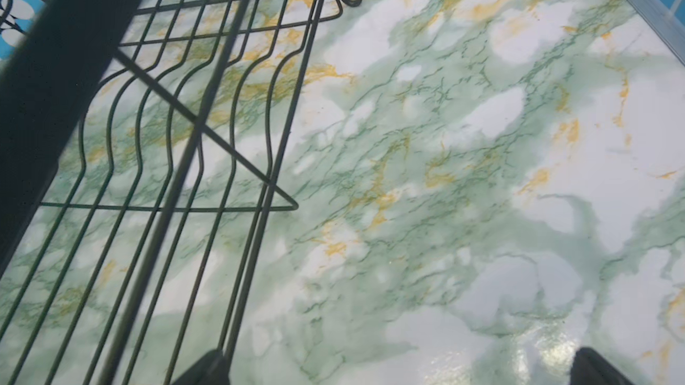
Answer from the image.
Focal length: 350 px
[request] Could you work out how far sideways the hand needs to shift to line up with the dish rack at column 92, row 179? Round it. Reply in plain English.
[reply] 23 cm to the left to line up with the dish rack.
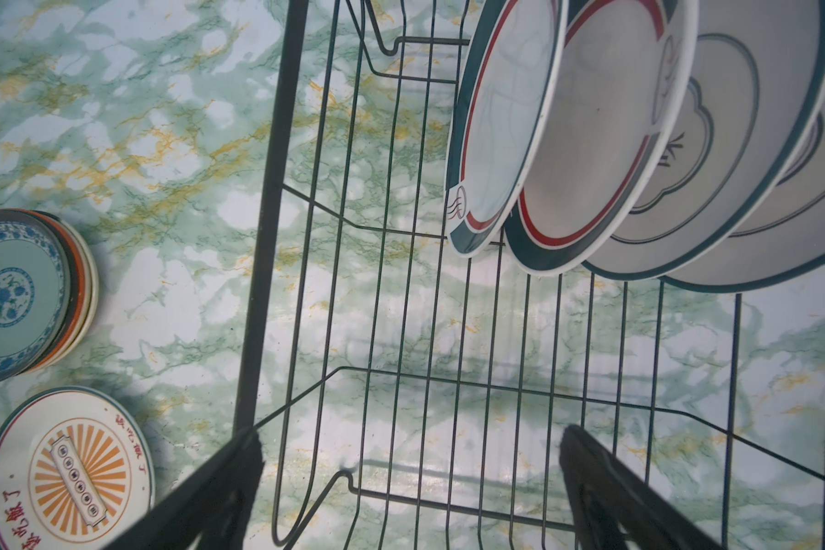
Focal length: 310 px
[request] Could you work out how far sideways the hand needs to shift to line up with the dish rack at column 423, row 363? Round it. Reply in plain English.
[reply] 2 cm to the right to line up with the dish rack.
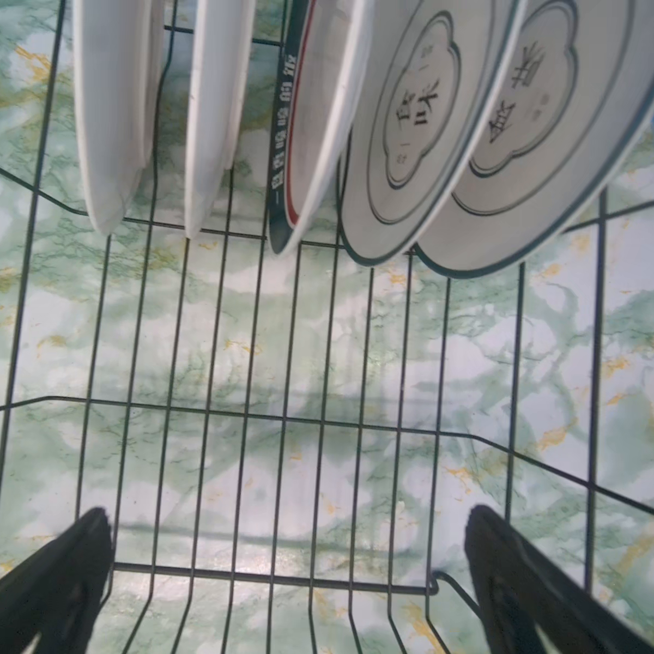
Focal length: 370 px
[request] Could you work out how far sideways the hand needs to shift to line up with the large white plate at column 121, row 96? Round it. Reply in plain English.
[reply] 7 cm to the left to line up with the large white plate at column 121, row 96.
